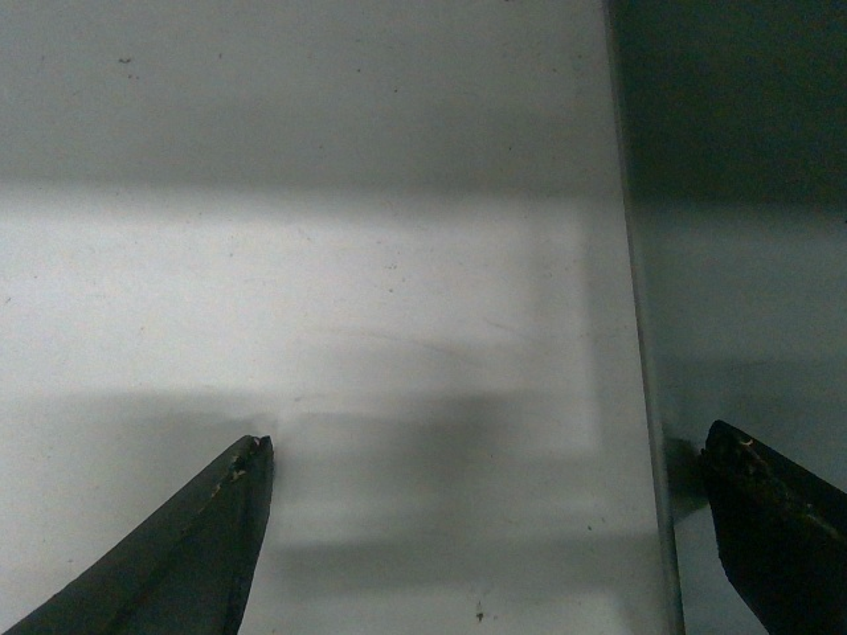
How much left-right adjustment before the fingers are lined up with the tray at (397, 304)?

0.016 meters to the left

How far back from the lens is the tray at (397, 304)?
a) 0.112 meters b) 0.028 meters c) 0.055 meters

a

